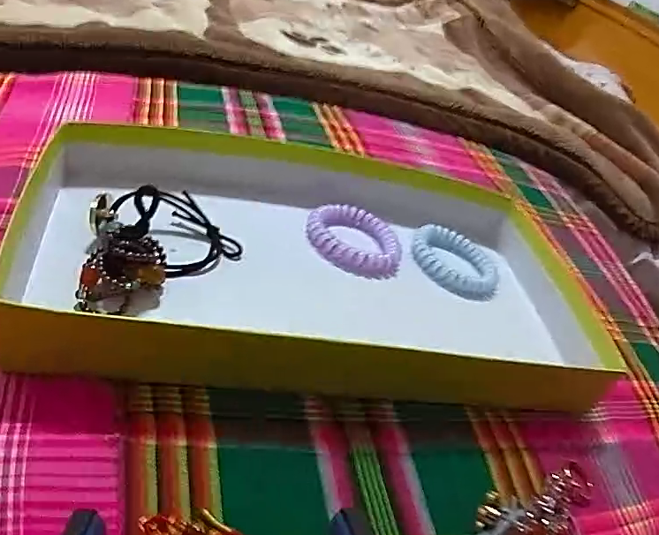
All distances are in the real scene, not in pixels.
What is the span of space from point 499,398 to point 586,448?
6.1 centimetres

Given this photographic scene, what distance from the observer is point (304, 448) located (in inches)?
7.24

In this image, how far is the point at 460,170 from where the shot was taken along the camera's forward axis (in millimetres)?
442

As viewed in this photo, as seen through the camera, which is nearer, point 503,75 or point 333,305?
point 333,305

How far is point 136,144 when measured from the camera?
0.902ft

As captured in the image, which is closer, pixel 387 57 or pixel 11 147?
pixel 11 147

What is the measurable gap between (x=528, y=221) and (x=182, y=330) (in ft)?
0.80

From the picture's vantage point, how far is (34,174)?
0.696 ft

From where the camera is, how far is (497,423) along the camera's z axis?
0.23m

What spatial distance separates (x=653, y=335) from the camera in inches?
14.07

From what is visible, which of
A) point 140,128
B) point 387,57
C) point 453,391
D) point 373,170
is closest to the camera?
point 453,391

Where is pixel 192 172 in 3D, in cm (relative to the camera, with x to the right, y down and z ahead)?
(-7.3, -5.4, 29.0)

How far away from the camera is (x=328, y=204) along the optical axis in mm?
319

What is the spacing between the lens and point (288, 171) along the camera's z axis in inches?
12.04

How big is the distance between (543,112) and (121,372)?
1.14 m

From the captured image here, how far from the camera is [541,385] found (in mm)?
225

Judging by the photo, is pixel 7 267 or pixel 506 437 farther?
pixel 506 437

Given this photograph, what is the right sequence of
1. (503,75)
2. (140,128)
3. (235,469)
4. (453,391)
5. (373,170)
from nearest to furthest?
(235,469) < (453,391) < (140,128) < (373,170) < (503,75)

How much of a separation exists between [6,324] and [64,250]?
77 mm

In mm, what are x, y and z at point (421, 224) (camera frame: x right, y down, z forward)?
(58, -28, 338)

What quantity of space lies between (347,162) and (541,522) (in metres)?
0.22

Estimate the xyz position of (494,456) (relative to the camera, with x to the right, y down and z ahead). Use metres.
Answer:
(0.072, 0.075, 0.212)

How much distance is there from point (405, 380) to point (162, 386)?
9.1 centimetres
